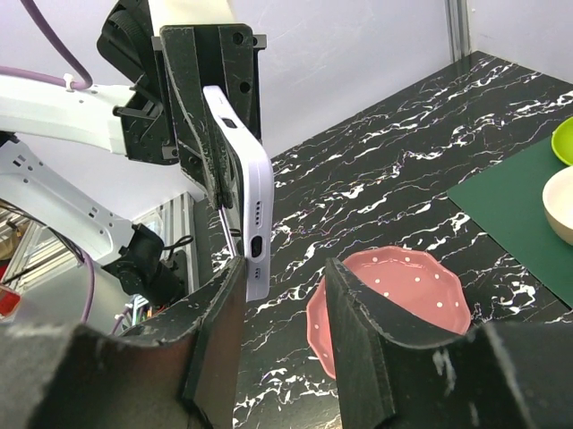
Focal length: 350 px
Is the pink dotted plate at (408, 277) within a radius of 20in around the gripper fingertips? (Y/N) Y
